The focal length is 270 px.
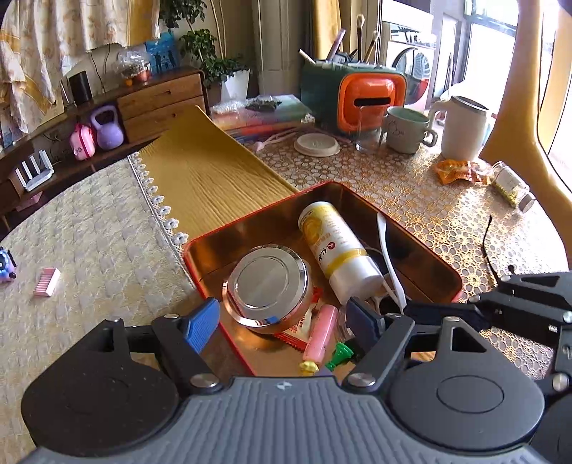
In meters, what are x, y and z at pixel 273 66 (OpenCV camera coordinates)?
(-0.062, -1.060, 1.414)

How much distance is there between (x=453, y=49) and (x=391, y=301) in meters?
2.750

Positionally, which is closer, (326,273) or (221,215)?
(326,273)

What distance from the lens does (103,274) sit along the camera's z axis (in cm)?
27.6

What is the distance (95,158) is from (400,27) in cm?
210.6

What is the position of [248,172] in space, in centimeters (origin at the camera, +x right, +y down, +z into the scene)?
(-5.5, -10.2, 41.3)

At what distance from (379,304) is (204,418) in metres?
0.211

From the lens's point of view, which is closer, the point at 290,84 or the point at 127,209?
the point at 127,209

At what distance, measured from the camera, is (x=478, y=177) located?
1.279 ft

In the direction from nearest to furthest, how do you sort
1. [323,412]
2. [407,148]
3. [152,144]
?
[323,412] < [407,148] < [152,144]

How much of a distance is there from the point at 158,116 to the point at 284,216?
1.410 metres

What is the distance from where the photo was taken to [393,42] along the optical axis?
129.1cm

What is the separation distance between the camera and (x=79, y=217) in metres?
0.357

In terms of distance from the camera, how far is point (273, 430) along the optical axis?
0.042 metres

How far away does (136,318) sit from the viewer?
237 mm

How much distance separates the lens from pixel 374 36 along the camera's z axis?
116.0 cm

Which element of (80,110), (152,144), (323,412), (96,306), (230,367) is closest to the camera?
(323,412)

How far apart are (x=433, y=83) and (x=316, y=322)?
8.137 feet

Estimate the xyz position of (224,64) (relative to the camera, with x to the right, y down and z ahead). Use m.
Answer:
(-0.348, -1.033, 1.324)

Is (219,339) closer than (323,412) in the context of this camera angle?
No

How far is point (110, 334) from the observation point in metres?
0.076

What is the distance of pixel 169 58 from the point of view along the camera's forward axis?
1.338 meters

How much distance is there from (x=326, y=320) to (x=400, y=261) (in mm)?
104
